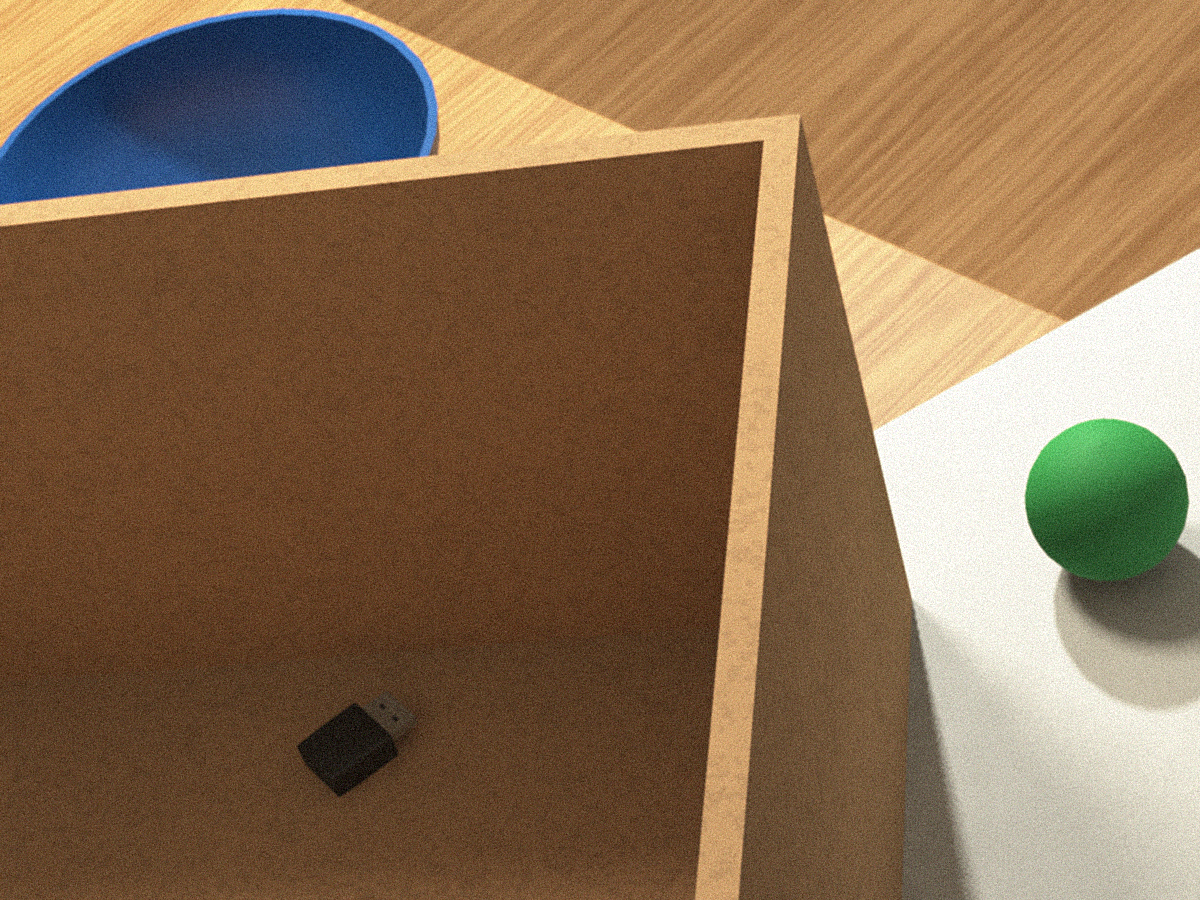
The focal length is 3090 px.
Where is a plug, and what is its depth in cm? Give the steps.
Pixel: (356, 742)
Opposite edges: (315, 774), (404, 707)
Apparent size = √((404 - 315)² + (774 - 707)²) = 111 px
Physical size ≈ 3.1 cm
Distance = focal length × physical size / apparent size = 3090 × 3.1 / 111 = 86.3 cm
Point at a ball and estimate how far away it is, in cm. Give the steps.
Pixel: (1106, 499)
Opposite edges: (1049, 442), (1164, 557)
Apparent size = √((1164 - 1049)² + (557 - 442)²) = 163 px
Physical size ≈ 4.2 cm
Distance = focal length × physical size / apparent size = 3090 × 4.2 / 163 = 79.6 cm
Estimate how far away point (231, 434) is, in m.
0.801
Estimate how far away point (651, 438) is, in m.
0.787
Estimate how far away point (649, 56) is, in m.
2.027
